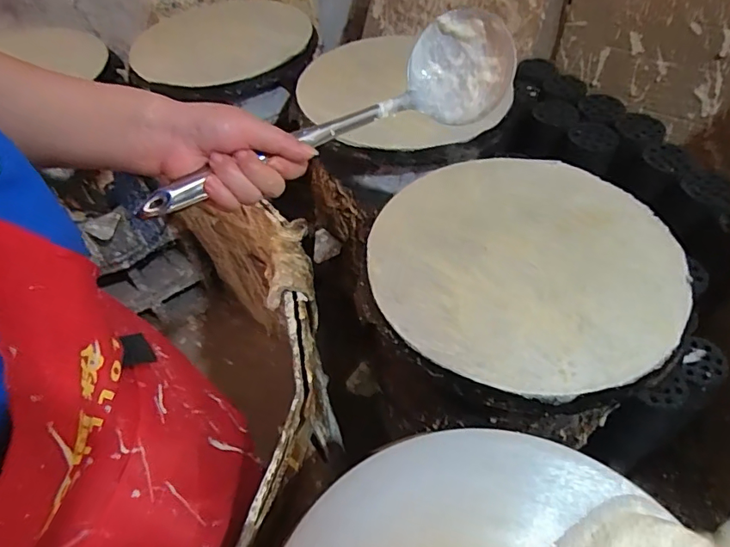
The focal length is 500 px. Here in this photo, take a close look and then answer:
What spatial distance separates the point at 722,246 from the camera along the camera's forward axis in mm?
922

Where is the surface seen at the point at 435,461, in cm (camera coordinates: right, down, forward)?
(6.6, 17.7, 46.4)

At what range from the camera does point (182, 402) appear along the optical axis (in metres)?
0.571

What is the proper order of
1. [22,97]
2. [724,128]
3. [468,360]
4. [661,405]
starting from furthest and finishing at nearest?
1. [724,128]
2. [661,405]
3. [468,360]
4. [22,97]

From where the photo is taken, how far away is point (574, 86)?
1.184m

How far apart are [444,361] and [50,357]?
37.8cm

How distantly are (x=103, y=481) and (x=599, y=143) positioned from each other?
41.58 inches

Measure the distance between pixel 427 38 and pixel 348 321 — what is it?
0.873 metres

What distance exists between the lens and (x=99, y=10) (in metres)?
1.879

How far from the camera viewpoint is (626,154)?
1.007 metres

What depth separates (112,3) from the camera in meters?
1.864

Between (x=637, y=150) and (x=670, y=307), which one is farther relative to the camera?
(x=637, y=150)

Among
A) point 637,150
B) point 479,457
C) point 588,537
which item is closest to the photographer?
point 588,537

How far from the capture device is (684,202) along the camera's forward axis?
943 mm

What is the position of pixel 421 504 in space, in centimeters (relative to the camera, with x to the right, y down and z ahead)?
(5.0, 20.5, 43.7)

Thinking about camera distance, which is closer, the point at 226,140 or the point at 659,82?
the point at 226,140

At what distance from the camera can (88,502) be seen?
0.386m

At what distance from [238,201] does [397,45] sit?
703mm

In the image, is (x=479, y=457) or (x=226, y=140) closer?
(x=226, y=140)

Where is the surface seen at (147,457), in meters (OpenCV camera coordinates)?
(-0.198, 0.167, 0.449)

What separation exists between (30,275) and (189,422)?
342mm

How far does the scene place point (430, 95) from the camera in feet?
1.569

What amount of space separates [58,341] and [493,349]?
412 millimetres
